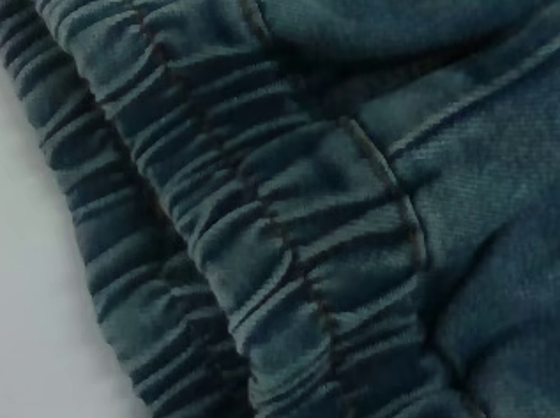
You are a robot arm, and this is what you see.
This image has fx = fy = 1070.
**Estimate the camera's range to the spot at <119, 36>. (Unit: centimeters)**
About 24.7cm.

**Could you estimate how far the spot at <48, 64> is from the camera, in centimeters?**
About 25.6cm.

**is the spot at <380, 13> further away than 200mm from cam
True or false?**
True.

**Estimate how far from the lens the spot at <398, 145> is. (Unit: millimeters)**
About 245mm.

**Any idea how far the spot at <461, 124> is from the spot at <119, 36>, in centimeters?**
About 8.1cm.

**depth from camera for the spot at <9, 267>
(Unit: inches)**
About 9.7in.

